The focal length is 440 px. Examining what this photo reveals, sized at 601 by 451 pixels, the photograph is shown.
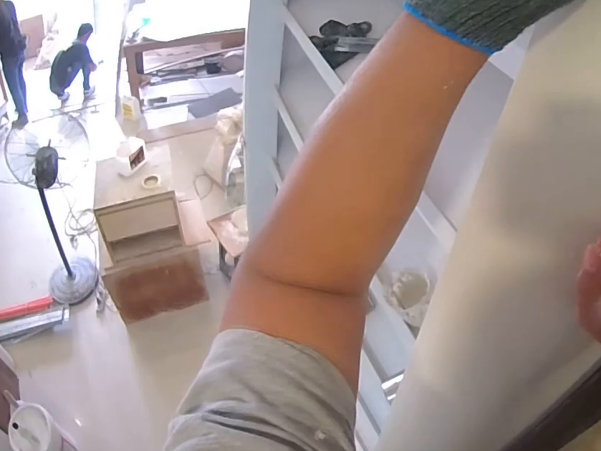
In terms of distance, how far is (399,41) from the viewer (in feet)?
0.74

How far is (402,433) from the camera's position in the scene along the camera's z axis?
635mm

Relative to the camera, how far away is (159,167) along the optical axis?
2.04 m

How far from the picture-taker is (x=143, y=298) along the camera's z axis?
7.722ft

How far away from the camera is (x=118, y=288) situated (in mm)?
2283

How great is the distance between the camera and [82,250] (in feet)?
8.51

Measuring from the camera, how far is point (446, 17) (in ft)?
0.64

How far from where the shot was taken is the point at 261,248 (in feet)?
0.96
